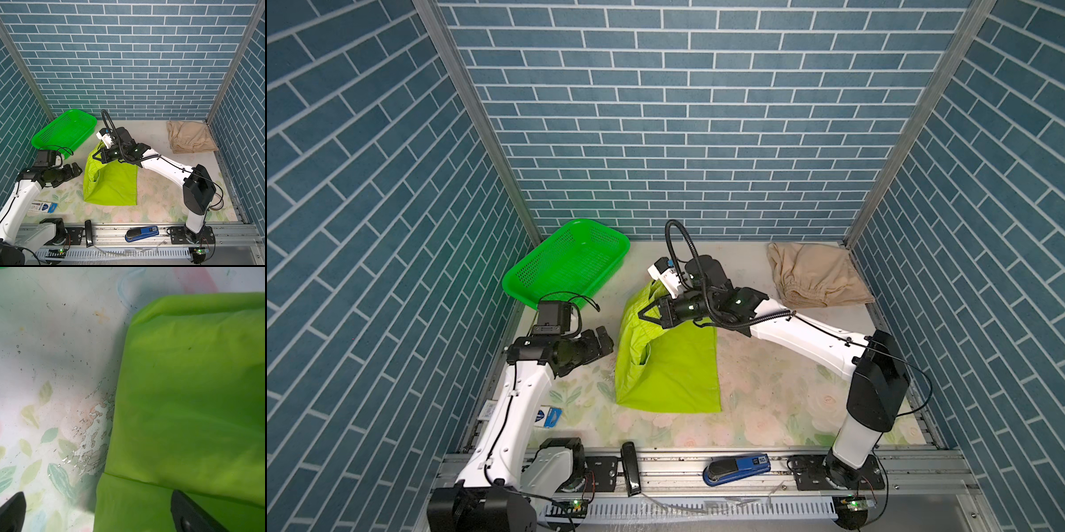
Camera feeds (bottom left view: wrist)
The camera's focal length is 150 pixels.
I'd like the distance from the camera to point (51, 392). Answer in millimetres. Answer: 184 mm
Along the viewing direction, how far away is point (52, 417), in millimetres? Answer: 185 mm
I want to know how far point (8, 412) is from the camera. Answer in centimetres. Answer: 15.5 cm
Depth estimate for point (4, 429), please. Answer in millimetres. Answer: 152 mm
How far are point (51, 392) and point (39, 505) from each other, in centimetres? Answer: 14.7 cm
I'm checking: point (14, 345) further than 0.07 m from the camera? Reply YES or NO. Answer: YES
